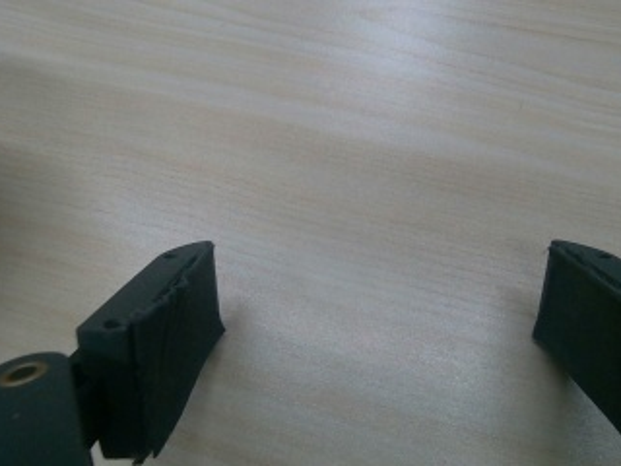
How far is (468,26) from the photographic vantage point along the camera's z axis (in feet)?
0.521

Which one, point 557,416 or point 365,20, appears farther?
point 365,20

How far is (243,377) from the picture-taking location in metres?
0.102

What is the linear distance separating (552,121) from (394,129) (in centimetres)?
5.3

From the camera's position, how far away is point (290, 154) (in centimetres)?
13.3

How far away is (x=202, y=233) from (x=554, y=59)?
0.138 metres

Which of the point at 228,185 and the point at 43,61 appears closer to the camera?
the point at 228,185

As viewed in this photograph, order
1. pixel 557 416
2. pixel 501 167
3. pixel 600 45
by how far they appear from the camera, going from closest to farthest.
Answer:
pixel 557 416 < pixel 501 167 < pixel 600 45

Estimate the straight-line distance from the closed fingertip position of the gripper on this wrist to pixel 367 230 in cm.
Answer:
1.0

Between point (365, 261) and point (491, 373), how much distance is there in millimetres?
42

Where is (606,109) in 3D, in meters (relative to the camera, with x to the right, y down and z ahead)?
(0.100, -0.042, 0.135)

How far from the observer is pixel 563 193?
12.0 cm

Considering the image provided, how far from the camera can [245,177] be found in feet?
0.425

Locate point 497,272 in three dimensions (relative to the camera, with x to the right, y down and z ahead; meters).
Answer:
(0.050, 0.011, 0.110)

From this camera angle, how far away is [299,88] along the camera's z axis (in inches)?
5.77

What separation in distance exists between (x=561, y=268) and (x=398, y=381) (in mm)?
45

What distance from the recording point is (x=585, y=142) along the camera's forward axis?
129 mm

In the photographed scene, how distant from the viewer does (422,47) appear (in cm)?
15.4

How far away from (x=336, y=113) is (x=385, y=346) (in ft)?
0.255

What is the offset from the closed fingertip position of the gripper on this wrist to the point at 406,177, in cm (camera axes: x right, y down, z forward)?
(1.3, -2.3, 1.5)

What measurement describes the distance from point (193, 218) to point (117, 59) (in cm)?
7.9

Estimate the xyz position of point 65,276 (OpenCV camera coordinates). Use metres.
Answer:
(-0.065, 0.012, 0.117)

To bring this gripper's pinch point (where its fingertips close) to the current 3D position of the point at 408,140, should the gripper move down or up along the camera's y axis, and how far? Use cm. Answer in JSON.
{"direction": "up", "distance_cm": 3.6}

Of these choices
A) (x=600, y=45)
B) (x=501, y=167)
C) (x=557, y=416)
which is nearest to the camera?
(x=557, y=416)

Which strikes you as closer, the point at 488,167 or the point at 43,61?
the point at 488,167

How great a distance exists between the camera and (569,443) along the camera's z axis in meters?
0.090

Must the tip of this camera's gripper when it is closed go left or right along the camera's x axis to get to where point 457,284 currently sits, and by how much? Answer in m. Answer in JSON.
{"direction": "right", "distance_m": 0.022}
